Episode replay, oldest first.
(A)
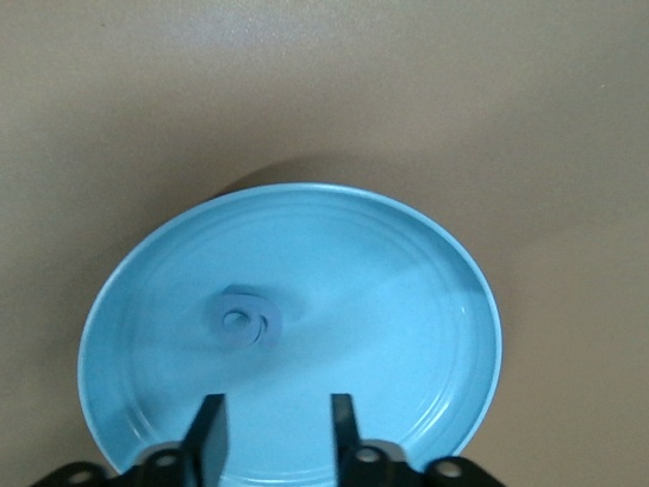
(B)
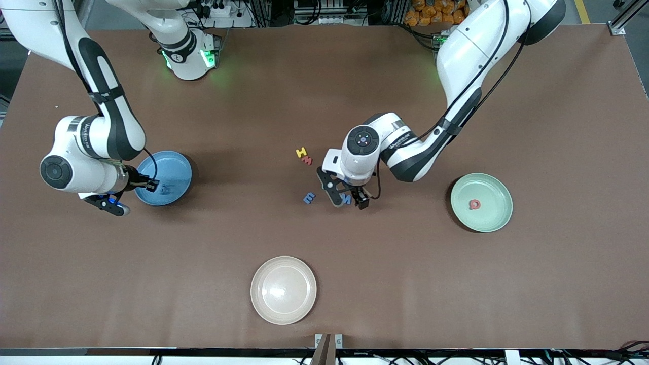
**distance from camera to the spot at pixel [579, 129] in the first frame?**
Approx. 21.4 cm

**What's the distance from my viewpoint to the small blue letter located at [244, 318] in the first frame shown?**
Approx. 21.8 cm

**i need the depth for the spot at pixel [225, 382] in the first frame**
Approx. 23.3 cm

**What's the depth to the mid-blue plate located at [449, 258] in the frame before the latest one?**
Approx. 21.2 cm

